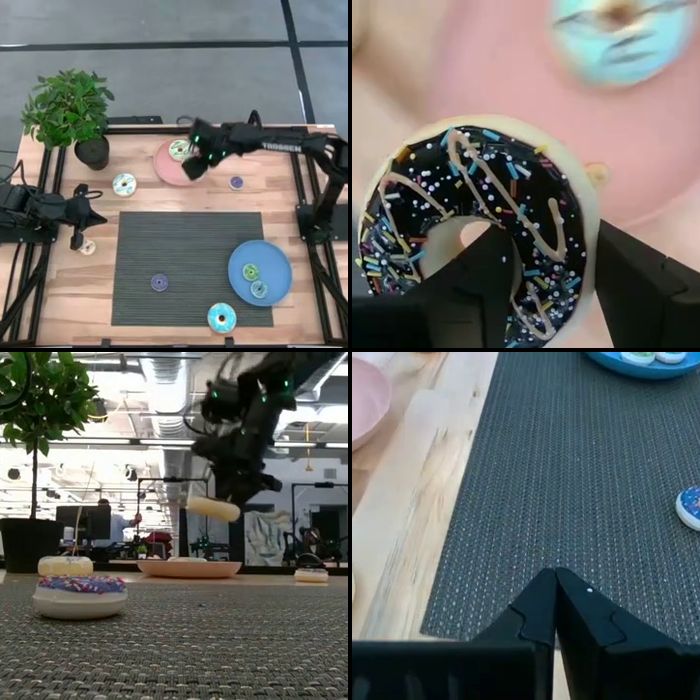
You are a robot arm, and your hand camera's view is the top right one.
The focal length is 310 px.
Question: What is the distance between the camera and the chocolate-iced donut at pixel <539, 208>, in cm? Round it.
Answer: It's 8 centimetres away.

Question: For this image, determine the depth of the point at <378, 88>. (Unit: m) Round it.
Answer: I'd estimate 0.24 metres.

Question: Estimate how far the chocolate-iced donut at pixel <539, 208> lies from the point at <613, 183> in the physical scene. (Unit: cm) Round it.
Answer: Around 13 centimetres, point to point.

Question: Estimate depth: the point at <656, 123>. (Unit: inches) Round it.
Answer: Approximately 8 inches.

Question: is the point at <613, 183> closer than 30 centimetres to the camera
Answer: Yes.

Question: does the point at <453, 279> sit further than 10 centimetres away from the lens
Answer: No.

